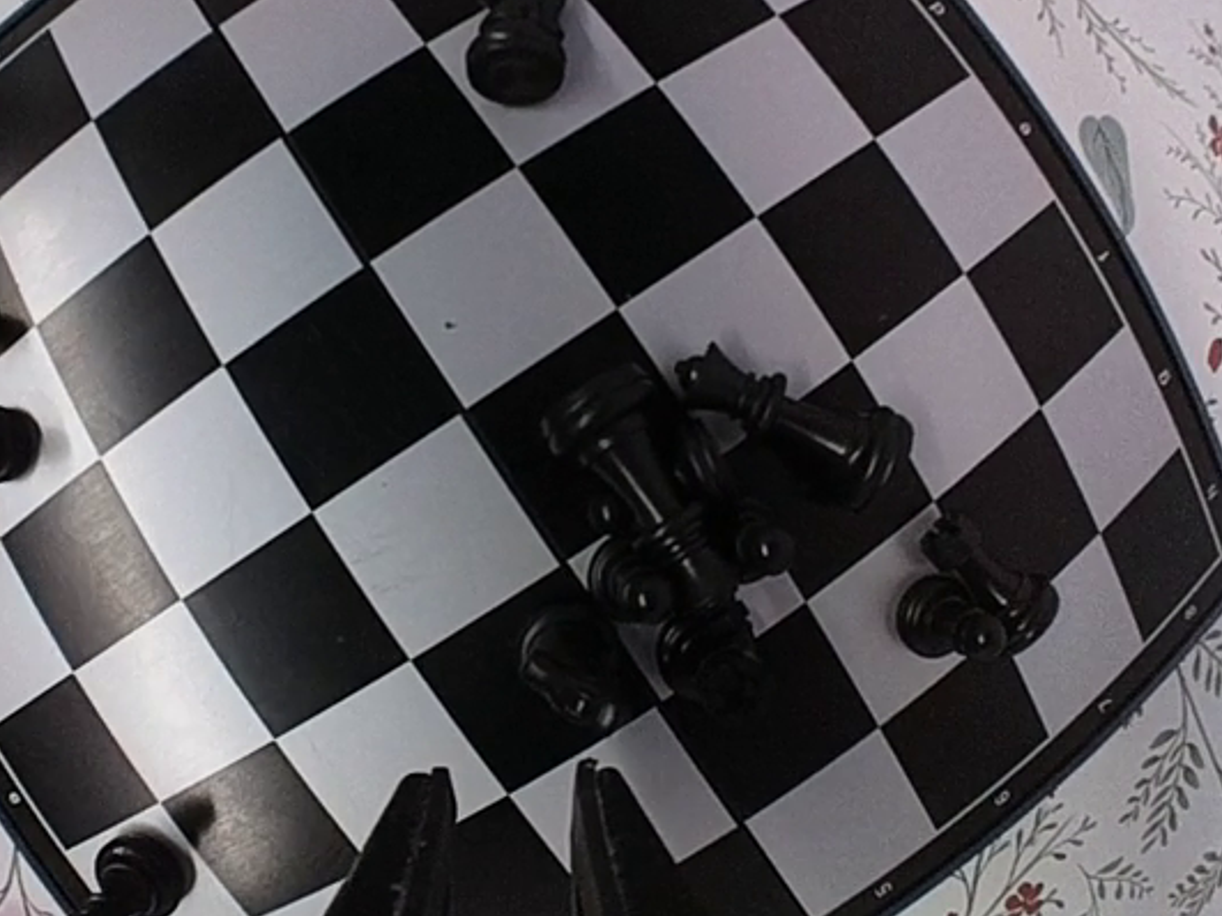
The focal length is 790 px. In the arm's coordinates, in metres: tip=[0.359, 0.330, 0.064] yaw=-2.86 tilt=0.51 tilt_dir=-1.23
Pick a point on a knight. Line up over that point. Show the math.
Knight: pixel (518, 33)
Spot straight below the gripper: (514, 708)
Offset right in the image: about 0.005 m
Offset up in the image: about 0.116 m
Image right, in the arm's axes = (cos(yaw), sin(yaw)) = (cos(-2.86), sin(-2.86)) = (-0.961, -0.278)
Image up, in the arm's axes = (-sin(yaw), cos(yaw)) = (0.278, -0.961)
Move = offset right * image right + offset up * image up = 0.005 * (-0.961, -0.278) + 0.116 * (0.278, -0.961) = (0.027, -0.113) m
Goal = tip + move = (0.359, 0.330) + (0.027, -0.113) = (0.386, 0.217) m
Distance to move = sqrt(0.027^2 + (-0.113)^2) = 0.116 m
Already lined up (within 0.02 m)? 0.116 >= 0.02, so no
